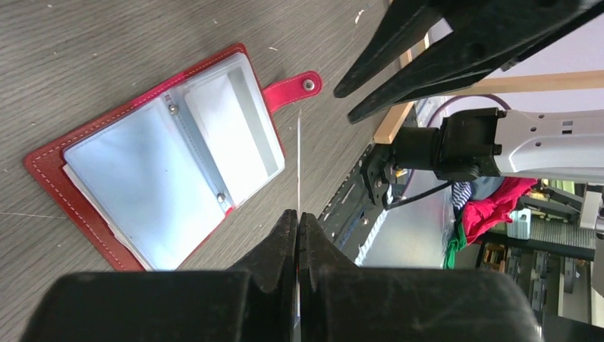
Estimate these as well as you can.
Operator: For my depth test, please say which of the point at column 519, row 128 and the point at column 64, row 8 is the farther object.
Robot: the point at column 519, row 128
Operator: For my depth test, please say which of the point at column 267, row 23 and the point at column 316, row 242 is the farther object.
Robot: the point at column 267, row 23
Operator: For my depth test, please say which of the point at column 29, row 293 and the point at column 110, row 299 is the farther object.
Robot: the point at column 29, row 293
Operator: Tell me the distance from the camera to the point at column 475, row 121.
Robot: 409 mm
